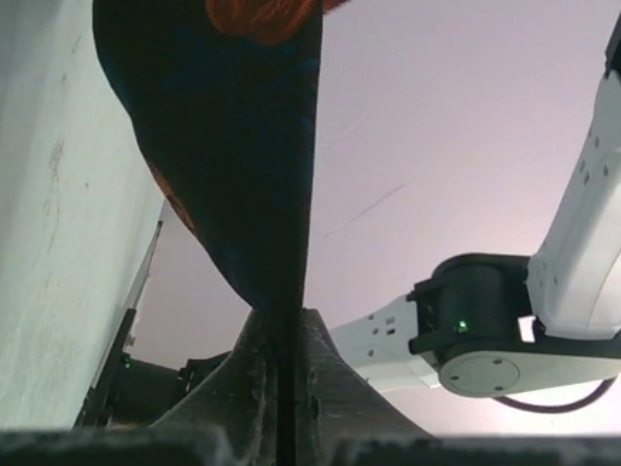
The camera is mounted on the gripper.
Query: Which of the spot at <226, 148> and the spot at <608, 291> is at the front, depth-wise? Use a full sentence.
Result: Weighing the spot at <226, 148> against the spot at <608, 291> for camera distance, the nearer is the spot at <226, 148>.
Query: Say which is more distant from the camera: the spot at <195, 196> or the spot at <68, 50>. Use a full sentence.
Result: In terms of distance to the camera, between the spot at <195, 196> and the spot at <68, 50> the larger belongs to the spot at <68, 50>.
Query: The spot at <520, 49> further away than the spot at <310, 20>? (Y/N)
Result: Y
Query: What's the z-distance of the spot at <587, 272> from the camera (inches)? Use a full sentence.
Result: The camera's distance to the spot at <587, 272> comes out to 14.9 inches.
